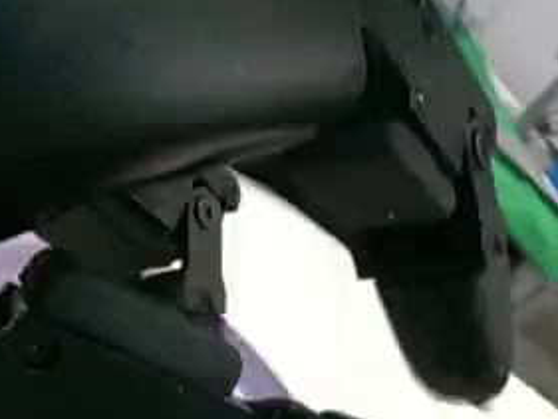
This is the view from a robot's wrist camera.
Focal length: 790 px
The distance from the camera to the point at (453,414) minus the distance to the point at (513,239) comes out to -0.397 m.
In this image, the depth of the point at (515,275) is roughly 1.017 m.
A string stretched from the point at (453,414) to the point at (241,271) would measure 0.210 m.
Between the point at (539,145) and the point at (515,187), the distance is 0.695 m.
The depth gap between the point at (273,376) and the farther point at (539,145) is 1.205 m.
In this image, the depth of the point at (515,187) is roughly 0.951 m.
